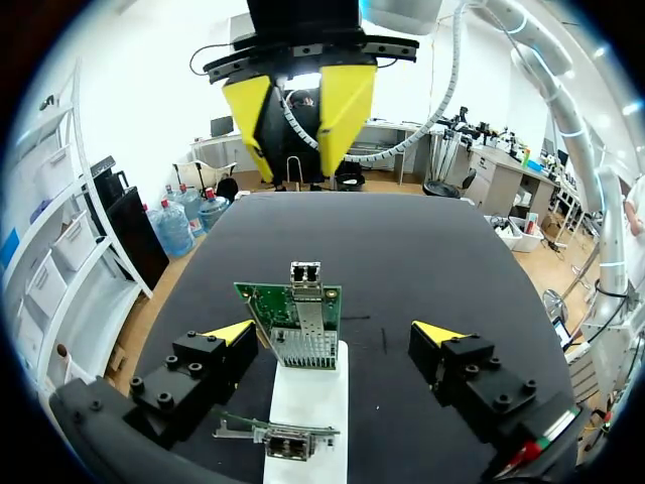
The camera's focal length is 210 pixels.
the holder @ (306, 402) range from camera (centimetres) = 17.5
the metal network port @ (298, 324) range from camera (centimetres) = 13.9
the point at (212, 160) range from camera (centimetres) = 251.1
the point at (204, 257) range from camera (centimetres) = 35.6
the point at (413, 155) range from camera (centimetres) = 254.3
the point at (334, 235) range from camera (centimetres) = 40.7
